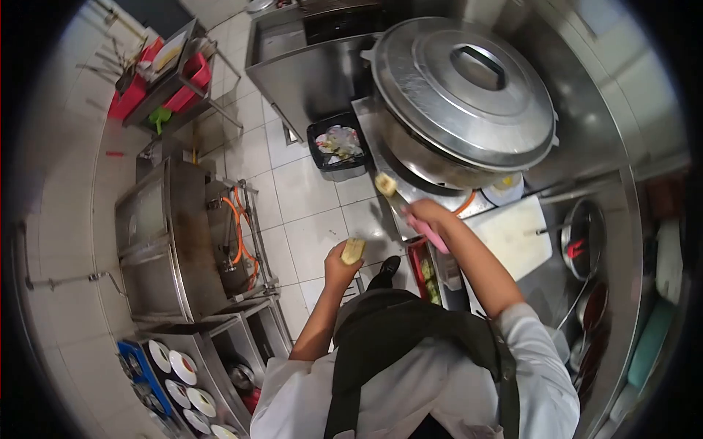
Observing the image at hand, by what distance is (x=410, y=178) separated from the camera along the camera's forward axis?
2.620 feet

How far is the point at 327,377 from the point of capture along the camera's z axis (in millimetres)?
207

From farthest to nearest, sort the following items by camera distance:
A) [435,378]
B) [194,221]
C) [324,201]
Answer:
[324,201]
[194,221]
[435,378]

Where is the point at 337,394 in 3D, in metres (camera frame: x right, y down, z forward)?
(-0.017, 0.181, 0.185)

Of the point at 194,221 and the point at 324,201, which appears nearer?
the point at 194,221

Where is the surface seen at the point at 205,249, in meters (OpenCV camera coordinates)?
(-0.630, 0.117, 0.806)

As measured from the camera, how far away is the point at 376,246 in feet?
4.359

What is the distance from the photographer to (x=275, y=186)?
4.791ft

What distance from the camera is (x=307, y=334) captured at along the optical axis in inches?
16.39

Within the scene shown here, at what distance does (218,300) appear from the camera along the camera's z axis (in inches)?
30.15

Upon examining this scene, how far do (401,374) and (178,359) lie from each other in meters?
0.903

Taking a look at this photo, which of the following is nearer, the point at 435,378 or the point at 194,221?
the point at 435,378

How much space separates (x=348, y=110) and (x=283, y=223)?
2.682ft

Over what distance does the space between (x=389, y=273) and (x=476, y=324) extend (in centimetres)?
108.8

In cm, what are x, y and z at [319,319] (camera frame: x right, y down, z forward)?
(-7.0, 20.2, 43.3)

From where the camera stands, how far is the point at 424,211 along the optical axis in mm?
433

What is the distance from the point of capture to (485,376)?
16.7 centimetres

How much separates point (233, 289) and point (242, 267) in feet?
0.584

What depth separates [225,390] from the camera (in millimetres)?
589

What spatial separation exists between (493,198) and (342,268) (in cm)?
62.5

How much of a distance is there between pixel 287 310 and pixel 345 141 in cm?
111.9

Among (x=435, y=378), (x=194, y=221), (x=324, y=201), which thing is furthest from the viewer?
(x=324, y=201)
